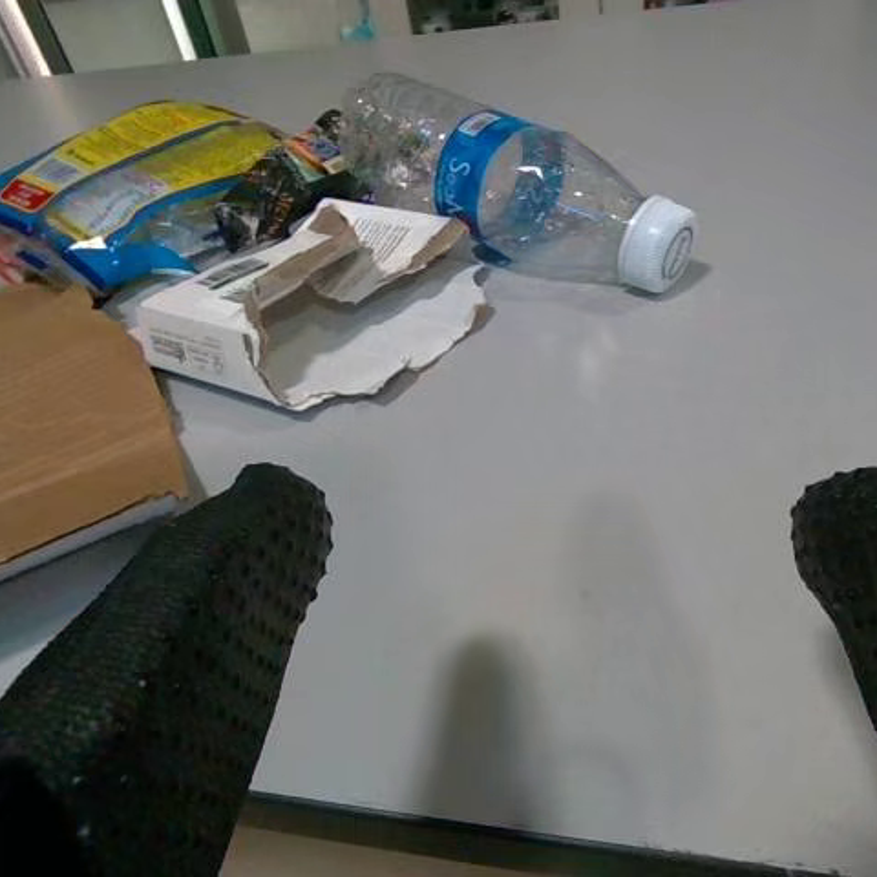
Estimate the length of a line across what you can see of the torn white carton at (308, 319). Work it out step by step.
True size ≈ 10.6 cm
Endpoints: (200, 377), (458, 239)
Apparent size = √((458 - 200)² + (377 - 239)²) = 293 px
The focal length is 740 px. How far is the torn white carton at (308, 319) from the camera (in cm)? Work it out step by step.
Depth = focal length × true size / apparent size = 740 × 10.6 / 293 = 26.8 cm
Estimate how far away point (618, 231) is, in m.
0.256
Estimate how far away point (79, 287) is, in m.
0.293
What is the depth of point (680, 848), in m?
0.122
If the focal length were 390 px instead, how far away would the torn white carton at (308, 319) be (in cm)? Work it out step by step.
Depth = focal length × true size / apparent size = 390 × 10.6 / 293 = 14.1 cm
